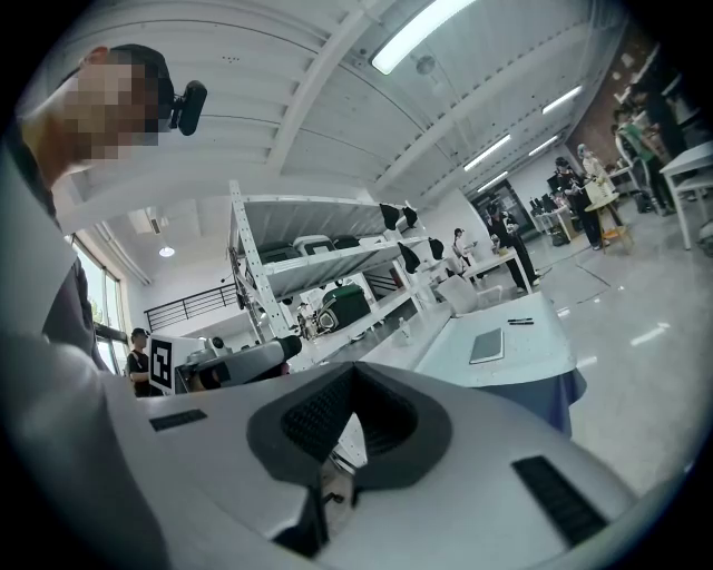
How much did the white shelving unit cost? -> I can't tell what the shelving cost from this photo.
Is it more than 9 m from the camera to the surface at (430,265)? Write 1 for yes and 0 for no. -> 0
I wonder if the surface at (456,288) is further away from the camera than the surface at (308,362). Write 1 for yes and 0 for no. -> 1
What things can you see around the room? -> I can see a white shelving unit with items on it, tables, a white chair, several people, ceiling lights, a window and a black railing.
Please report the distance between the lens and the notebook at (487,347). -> 0.64 m
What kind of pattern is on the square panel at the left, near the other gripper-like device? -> A black-and-white blocky marker pattern.
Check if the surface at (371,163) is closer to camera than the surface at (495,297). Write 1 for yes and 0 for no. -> 0
